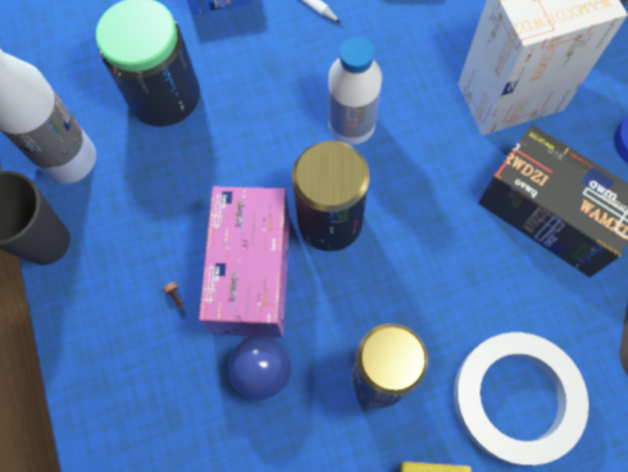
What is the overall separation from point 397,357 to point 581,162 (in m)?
0.267

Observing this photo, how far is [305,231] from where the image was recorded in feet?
2.077

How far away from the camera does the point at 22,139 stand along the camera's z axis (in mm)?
596

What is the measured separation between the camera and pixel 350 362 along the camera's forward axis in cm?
63.1

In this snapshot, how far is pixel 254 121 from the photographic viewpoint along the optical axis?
714mm

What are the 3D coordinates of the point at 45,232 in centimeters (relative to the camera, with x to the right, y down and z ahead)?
(-24.7, -0.3, 60.5)

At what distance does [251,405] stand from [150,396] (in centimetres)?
9.6

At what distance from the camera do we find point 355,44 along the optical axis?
585mm

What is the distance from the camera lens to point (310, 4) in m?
0.750

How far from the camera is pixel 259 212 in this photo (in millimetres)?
603

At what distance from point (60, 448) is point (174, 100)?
0.349 m

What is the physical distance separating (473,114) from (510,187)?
0.130m

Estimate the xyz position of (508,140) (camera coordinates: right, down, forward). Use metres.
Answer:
(0.205, -0.101, 0.700)

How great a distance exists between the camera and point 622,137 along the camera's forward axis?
0.677 metres

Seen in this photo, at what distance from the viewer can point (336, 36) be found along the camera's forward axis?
746 mm

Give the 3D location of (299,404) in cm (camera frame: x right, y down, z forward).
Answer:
(-1.4, 15.6, 61.9)
